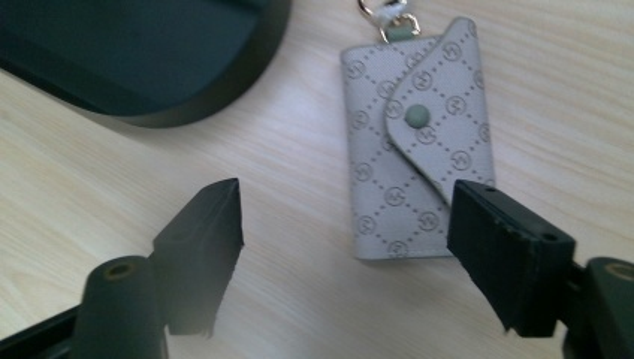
Report the depth value at the pouch located at (419,141). Measure in cm. 13.9 centimeters
Give me the range from the camera to pixel (177,159). Measure in cm. 18.5 centimeters
Please compute the straight-line distance between pixel (177,159) and the pouch located at (419,141). Measure in cm. 13.2 centimeters
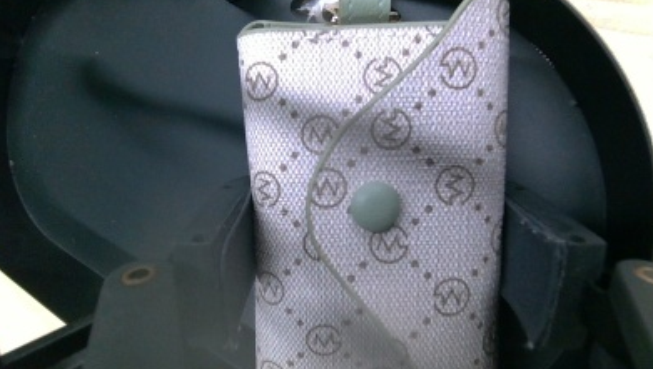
Report the depth value at the black oval tray located at (92,129). Measure in cm. 18.1 centimeters
Give me the range from the camera to the grey patterned key pouch located at (376,204). Measure in cm. 7.4 centimeters
Please compute the straight-line distance between the grey patterned key pouch located at (376,204) and the black oval tray located at (92,129). Measure in cm. 16.9 centimeters
